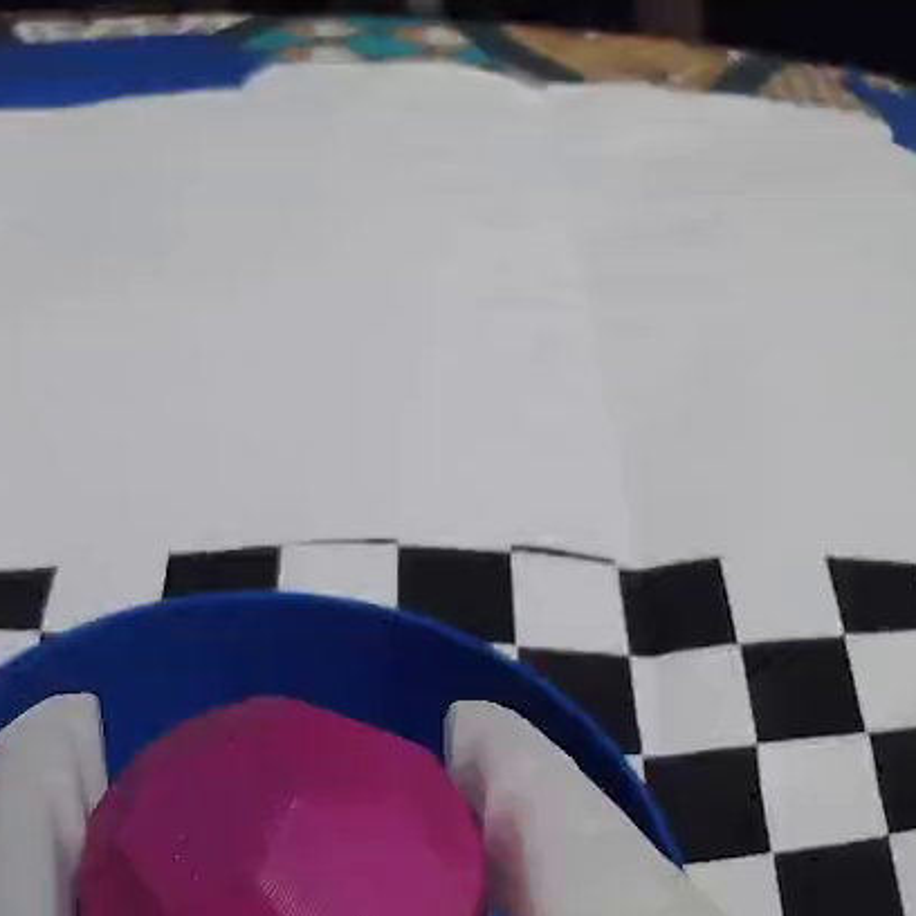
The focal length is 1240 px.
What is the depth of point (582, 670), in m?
0.201
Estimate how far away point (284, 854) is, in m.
0.084
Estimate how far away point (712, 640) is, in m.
0.202
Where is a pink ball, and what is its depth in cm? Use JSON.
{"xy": [279, 885], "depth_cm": 8.2}
